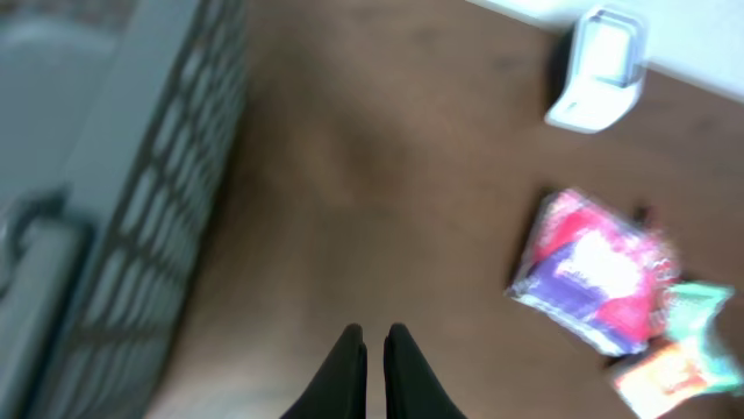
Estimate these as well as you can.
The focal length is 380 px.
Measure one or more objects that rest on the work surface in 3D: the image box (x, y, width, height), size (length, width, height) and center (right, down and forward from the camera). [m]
1. pink and purple packet: [508, 190, 171, 166], [0.179, 0.139, 0.062], [0.242, 0.072, 0.401] m

